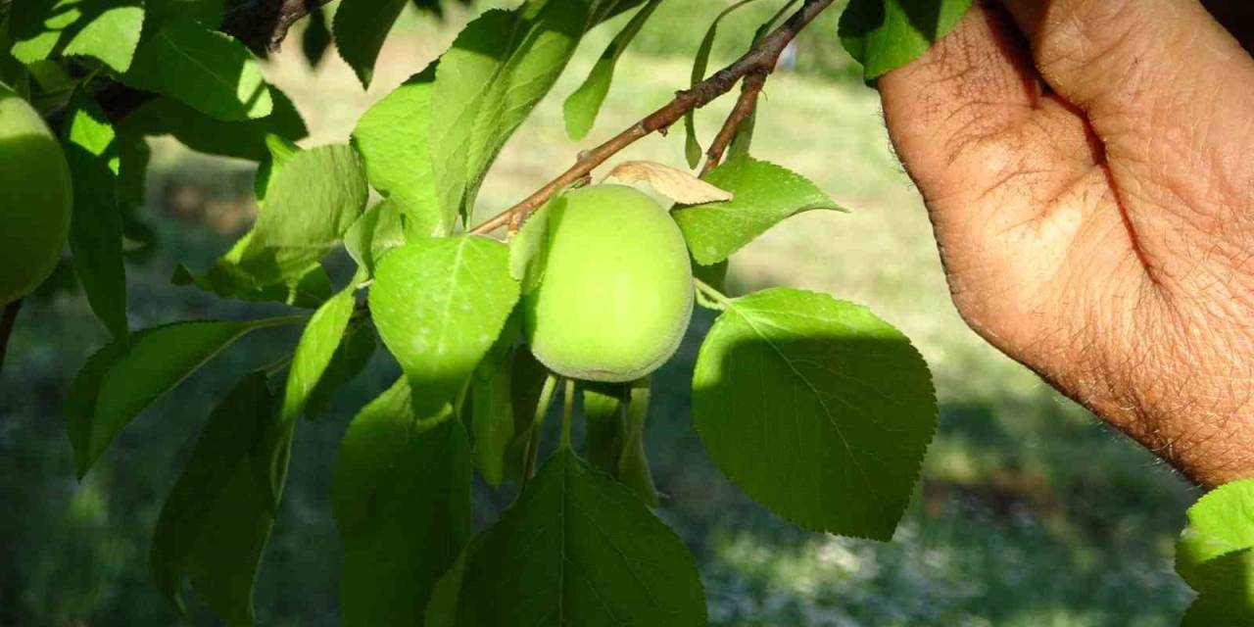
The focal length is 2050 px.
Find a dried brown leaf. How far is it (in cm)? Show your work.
Pixel: (668, 182)
Edge pixels: (614, 166), (730, 198)
Span in the image = √((730 - 614)² + (198 - 166)²) = 120 px
Physical span ≈ 2.5 cm
Distance from the camera = focal length × physical span / span in the image = 2050 × 2.5 / 120 = 42.7 cm
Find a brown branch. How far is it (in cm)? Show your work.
Pixel: (735, 118)
Edge pixels: (702, 175), (761, 71)
Span in the image = √((761 - 702)² + (175 - 71)²) = 120 px
Physical span ≈ 2.7 cm
Distance from the camera = focal length × physical span / span in the image = 2050 × 2.7 / 120 = 46.1 cm
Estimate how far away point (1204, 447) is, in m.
0.510
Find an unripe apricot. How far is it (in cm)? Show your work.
Pixel: (609, 286)
Edge pixels: (595, 379), (625, 186)
Span in the image = √((625 - 595)² + (379 - 186)²) = 195 px
Physical span ≈ 4.0 cm
Distance from the camera = focal length × physical span / span in the image = 2050 × 4.0 / 195 = 42.1 cm
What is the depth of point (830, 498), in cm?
41.7
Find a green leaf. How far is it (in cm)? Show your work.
Pixel: (815, 409)
Edge pixels: (722, 313), (905, 505)
Span in the image = √((905 - 722)² + (505 - 313)²) = 265 px
Physical span ≈ 5.4 cm
Distance from the camera = focal length × physical span / span in the image = 2050 × 5.4 / 265 = 41.8 cm
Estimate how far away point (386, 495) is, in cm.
40.8
